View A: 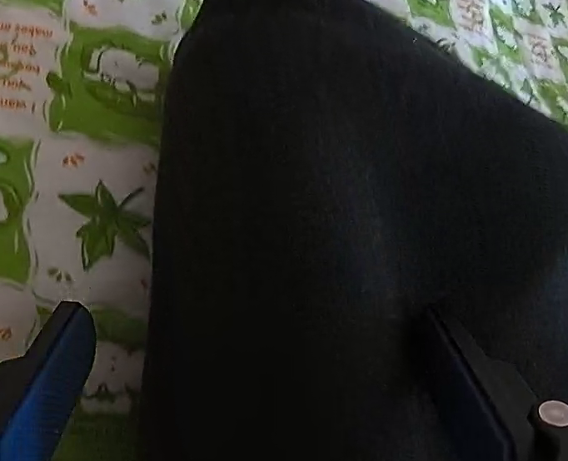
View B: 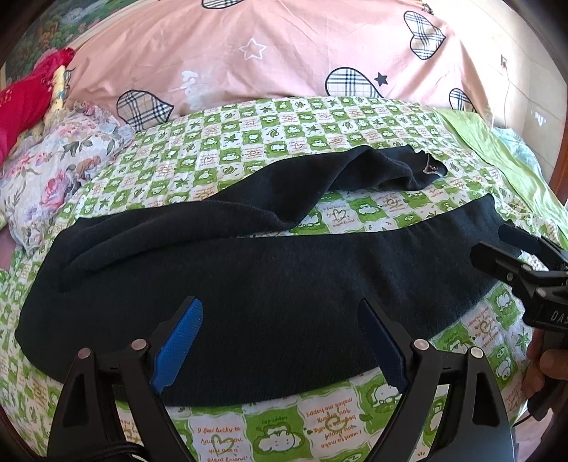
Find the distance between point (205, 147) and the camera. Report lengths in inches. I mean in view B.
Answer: About 14.8 in
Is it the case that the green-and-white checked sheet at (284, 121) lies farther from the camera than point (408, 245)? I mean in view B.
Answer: Yes
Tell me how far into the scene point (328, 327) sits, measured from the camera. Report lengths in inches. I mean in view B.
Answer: About 6.4 in
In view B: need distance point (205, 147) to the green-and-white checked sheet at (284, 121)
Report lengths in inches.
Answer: About 6.9 in
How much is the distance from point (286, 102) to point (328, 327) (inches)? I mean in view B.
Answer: About 19.5 in
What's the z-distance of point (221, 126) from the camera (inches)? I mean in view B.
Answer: About 16.3 in
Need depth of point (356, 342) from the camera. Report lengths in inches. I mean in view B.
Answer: About 6.0 in
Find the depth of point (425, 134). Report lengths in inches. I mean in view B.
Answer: About 16.0 in
